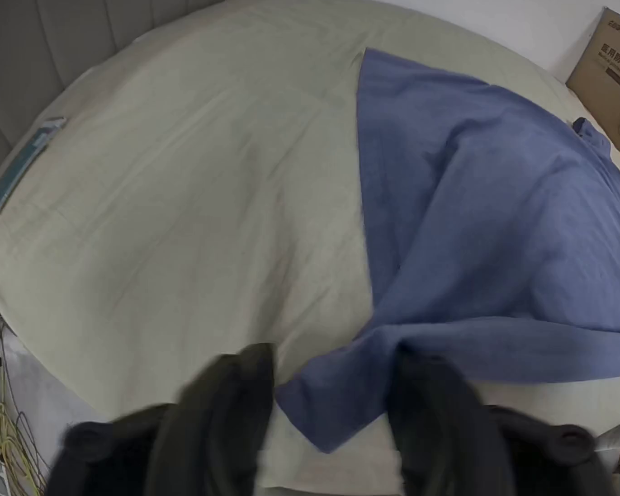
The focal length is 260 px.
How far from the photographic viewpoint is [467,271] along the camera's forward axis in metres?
0.156

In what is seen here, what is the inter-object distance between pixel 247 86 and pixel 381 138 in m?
0.159

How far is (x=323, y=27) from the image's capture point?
1.196 ft

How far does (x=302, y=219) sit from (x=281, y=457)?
0.138 meters

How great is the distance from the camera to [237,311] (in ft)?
0.434

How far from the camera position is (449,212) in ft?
0.556

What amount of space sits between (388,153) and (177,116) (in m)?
0.205

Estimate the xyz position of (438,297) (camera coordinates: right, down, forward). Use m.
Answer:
(0.083, 0.033, 0.151)

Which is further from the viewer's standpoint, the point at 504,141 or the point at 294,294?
the point at 504,141

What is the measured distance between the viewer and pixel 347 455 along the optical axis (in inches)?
4.05

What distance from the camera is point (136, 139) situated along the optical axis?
19.8cm

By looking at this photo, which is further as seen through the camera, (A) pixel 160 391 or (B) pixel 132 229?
(B) pixel 132 229

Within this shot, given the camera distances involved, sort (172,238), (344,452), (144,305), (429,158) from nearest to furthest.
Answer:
(344,452)
(144,305)
(172,238)
(429,158)

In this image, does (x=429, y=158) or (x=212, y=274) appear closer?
(x=212, y=274)

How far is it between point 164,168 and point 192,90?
0.129 metres

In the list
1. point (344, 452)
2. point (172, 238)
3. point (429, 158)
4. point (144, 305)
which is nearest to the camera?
point (344, 452)

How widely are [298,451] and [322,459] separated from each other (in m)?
0.013

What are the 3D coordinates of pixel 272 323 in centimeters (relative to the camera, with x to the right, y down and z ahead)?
(-2.0, 3.9, 13.1)

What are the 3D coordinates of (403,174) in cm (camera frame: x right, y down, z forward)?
(7.2, -5.7, 18.5)

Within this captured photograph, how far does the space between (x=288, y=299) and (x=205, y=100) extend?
0.738 ft

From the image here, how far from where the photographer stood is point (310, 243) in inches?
6.12

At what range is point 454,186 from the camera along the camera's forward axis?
0.589 ft

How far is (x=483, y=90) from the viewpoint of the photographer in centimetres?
25.5
